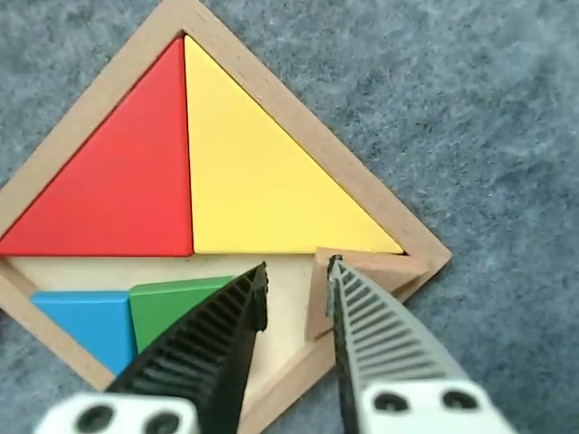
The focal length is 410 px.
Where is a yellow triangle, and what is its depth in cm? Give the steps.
Position in the image: (264, 199)
Edge pixels: (193, 243), (295, 142)
Apparent span = sqrt((295 - 193)**2 + (243 - 142)**2) = 144 px
Physical span ~ 4.5 cm
Depth = focal length * physical span / apparent span = 410 * 4.5 / 144 = 12.8 cm
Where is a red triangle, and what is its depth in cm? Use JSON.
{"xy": [119, 199], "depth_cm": 13.0}
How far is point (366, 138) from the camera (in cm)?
13.3
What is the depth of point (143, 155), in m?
0.127
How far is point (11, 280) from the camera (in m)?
0.138
